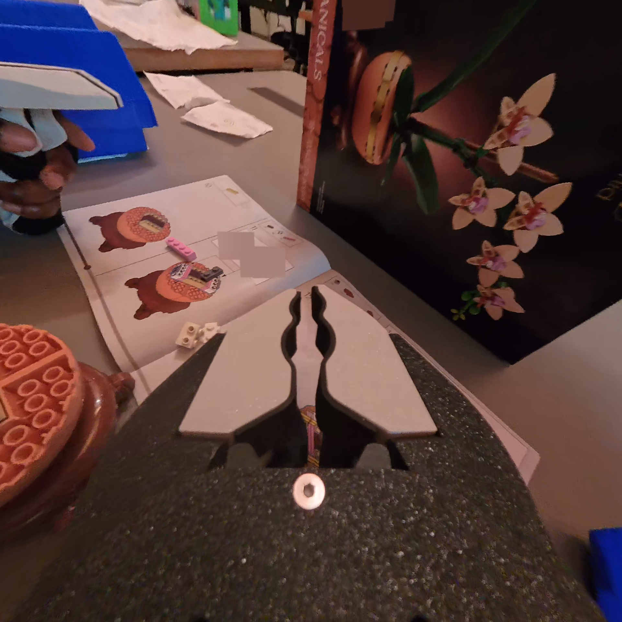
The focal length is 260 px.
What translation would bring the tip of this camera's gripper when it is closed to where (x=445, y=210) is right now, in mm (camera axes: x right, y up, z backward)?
(95, 60, -38)

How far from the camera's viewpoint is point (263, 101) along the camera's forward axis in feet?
1.648

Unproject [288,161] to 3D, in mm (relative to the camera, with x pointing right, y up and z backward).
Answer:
(-31, 210, -366)

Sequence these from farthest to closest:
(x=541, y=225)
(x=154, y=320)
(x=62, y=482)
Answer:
(x=154, y=320), (x=541, y=225), (x=62, y=482)

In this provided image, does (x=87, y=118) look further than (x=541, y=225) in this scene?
Yes

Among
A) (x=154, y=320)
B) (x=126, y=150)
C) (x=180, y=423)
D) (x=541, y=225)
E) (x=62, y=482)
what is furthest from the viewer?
(x=126, y=150)

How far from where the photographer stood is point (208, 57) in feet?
1.803

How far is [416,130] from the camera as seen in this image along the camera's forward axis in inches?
6.74

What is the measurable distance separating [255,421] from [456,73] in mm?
199

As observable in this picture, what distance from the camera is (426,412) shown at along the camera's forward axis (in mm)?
68

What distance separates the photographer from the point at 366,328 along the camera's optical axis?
97mm

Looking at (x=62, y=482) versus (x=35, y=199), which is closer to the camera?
(x=62, y=482)

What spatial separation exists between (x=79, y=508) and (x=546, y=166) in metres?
0.216

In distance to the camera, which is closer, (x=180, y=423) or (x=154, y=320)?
(x=180, y=423)

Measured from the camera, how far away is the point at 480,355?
8.07 inches

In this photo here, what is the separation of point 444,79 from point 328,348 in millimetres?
170

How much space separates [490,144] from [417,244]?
0.253 feet

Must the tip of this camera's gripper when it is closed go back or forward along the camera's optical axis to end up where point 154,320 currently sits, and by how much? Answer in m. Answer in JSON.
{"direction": "forward", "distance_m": 0.036}

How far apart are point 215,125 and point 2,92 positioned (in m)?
0.302

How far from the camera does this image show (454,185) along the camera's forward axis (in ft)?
0.556

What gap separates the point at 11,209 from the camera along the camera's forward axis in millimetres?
200

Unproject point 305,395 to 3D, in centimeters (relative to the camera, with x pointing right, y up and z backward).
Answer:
(-0.3, -5.5, -16.9)

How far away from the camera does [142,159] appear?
320 millimetres

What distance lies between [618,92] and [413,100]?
94 millimetres

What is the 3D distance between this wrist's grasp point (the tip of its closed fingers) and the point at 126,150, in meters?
0.323

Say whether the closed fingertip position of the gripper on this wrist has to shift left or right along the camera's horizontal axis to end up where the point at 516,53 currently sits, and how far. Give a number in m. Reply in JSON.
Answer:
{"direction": "right", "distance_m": 0.099}

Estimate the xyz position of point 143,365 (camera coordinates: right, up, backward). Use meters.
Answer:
(-0.107, -0.035, -0.167)
